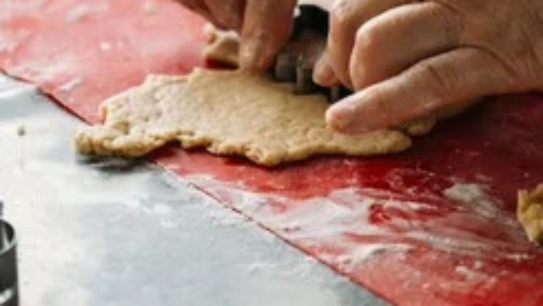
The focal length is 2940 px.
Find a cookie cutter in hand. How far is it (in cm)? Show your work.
Pixel: (306, 54)
Endpoints: (304, 96), (306, 5)
Apparent size = √((306 − 304)² + (96 − 5)²) = 91 px
Real size ≈ 3.7 cm
Depth = focal length × real size / apparent size = 2940 × 3.7 / 91 = 119.5 cm
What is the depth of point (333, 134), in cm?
113.4
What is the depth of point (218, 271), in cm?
106.0
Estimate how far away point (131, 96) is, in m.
1.166
